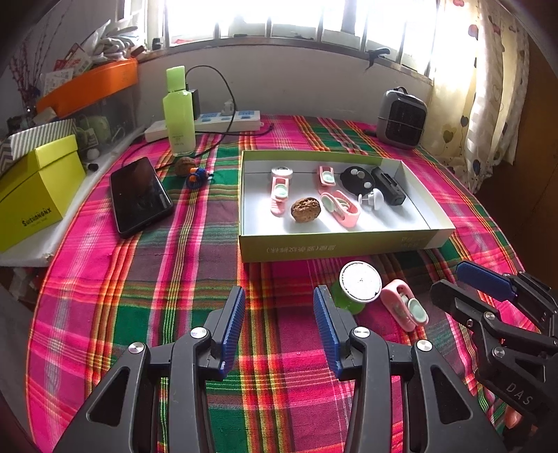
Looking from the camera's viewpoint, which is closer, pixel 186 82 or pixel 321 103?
pixel 186 82

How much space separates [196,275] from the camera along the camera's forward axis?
0.577ft

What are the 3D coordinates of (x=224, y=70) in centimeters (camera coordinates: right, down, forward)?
(-14.5, -44.4, 43.4)

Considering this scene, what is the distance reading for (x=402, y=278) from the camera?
0.18 meters

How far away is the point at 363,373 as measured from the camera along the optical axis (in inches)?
2.21

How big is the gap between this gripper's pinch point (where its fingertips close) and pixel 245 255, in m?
0.06

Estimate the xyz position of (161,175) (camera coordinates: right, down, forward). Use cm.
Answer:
(-17.6, -9.1, 27.9)

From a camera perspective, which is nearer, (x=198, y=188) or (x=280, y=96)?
(x=198, y=188)

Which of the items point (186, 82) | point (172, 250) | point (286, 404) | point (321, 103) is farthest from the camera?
point (321, 103)

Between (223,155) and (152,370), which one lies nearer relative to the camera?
(152,370)

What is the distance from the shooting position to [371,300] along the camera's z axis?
0.446ft

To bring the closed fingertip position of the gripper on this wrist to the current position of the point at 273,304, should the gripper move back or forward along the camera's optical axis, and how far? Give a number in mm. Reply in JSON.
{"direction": "forward", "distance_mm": 33}

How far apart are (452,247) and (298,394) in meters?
0.26

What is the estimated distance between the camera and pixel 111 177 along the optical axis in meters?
0.25

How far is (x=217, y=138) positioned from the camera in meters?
0.37

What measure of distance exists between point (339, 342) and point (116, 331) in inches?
6.96

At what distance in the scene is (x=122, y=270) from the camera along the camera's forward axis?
0.562ft

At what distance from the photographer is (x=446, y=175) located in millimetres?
366

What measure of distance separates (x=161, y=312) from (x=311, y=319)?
0.403ft

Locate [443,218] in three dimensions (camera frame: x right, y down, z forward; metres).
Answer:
(0.202, -0.023, 0.207)

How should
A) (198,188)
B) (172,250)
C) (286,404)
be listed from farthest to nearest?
(198,188), (172,250), (286,404)

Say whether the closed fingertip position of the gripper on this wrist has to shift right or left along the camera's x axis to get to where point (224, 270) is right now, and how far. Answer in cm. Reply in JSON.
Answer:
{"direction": "left", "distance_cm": 4.8}

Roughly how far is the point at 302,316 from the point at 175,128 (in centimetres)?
32.1

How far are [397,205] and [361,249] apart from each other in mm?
120

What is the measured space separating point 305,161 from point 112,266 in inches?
10.50

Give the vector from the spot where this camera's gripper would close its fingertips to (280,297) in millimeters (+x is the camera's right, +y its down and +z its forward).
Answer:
(2, 14, 38)

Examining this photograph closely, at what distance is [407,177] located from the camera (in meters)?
0.27
